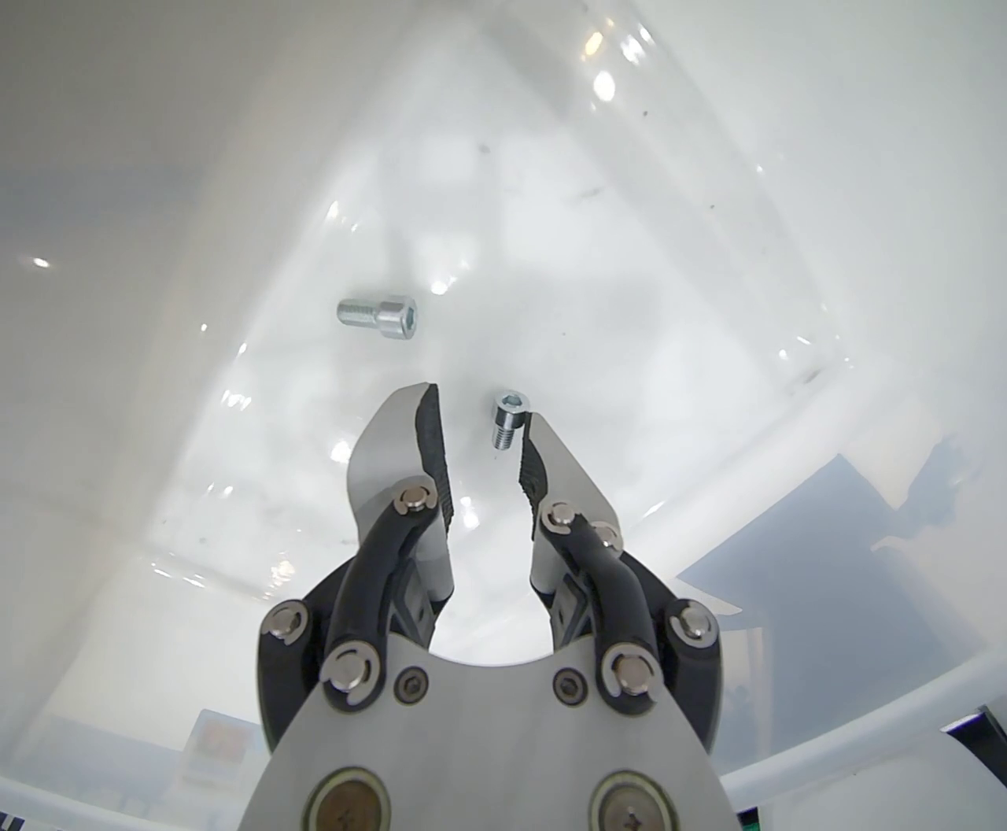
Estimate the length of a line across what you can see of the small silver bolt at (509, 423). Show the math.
Real span ≈ 2.2 cm
Edge pixels: (506, 449), (513, 391)
Span in the image = √((513 − 506)² + (449 − 391)²) = 58 px
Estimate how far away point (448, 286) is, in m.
0.117
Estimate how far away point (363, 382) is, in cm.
13.2
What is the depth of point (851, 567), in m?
0.199
